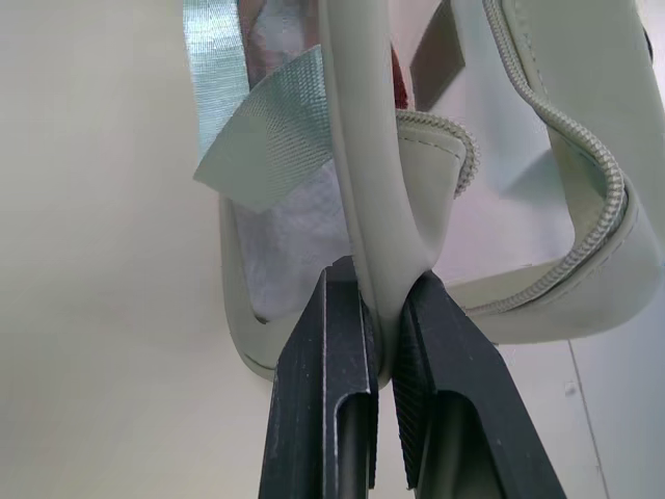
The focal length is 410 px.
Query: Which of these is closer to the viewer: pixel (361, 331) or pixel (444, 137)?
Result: pixel (361, 331)
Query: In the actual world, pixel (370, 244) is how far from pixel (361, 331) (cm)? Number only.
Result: 1.5
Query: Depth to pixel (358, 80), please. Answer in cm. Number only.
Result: 6.7
